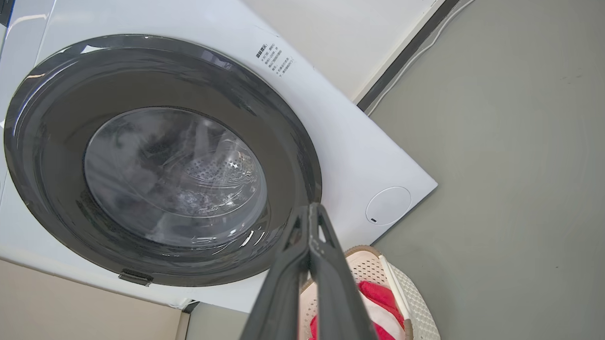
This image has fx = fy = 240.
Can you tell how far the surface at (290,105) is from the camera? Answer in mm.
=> 377
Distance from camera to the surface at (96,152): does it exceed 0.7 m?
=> No.
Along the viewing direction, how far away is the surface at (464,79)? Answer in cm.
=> 64.7
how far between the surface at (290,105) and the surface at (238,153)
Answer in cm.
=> 12.6
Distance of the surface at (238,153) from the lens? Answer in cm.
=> 42.1
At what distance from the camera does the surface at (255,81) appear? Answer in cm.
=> 31.6
